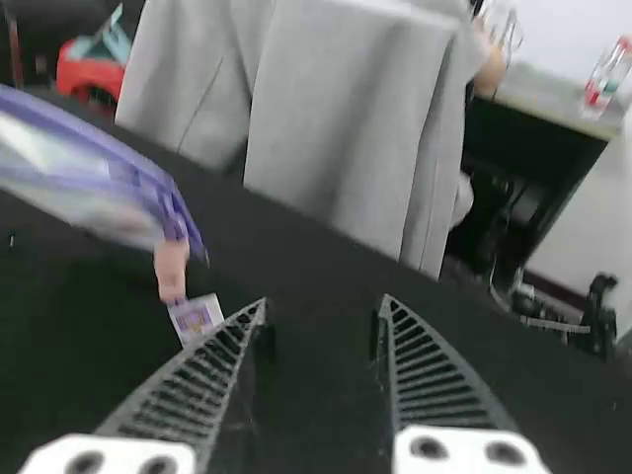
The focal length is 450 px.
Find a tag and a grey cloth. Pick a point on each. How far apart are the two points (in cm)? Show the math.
Tag: pixel (196, 316), depth ~ 31.9 cm
Grey cloth: pixel (341, 91), depth ~ 69.1 cm
Difference across the image ~ 30.5 cm
Depth difference = 69.1 - 31.9 = 37.2 cm
Distance = sqrt(difference across the image**2 + depth difference**2) = sqrt(30.5**2 + 37.2**2) = 48.1 cm
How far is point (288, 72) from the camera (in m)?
0.710
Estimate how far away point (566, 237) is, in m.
1.585
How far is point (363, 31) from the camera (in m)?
0.647
